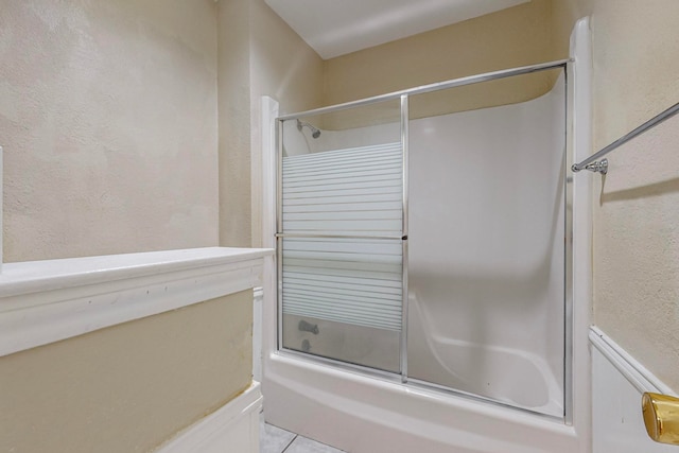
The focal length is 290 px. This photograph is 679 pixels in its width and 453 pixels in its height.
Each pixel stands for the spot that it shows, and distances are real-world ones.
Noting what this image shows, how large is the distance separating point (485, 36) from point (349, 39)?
93 centimetres

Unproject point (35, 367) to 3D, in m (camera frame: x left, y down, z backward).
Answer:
(0.38, 0.18, -0.36)

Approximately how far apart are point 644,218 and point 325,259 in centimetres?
131

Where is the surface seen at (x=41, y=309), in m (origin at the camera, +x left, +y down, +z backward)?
(0.36, 0.10, -0.35)

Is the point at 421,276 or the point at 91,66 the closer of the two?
the point at 91,66

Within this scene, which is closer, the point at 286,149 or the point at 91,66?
the point at 91,66

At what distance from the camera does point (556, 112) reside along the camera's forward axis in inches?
61.6

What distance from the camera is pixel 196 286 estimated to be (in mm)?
546

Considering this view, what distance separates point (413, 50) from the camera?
2.10 metres

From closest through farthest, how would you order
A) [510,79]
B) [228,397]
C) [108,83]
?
[228,397]
[108,83]
[510,79]

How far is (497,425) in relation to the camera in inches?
47.2

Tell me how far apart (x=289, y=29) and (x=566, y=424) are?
2.59 metres

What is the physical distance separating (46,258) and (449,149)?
2.26m

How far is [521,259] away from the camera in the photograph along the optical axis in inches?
74.2

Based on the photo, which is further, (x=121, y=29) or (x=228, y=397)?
(x=121, y=29)

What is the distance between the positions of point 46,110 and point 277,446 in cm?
181

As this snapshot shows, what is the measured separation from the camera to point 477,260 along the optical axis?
2021 millimetres

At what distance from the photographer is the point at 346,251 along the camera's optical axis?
1640mm

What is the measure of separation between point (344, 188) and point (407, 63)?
1.21 meters

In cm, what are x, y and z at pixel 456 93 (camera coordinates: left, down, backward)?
(-82, -93, -201)

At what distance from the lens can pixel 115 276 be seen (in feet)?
1.35

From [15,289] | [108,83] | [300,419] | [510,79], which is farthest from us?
[510,79]

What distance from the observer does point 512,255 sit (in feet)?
6.28
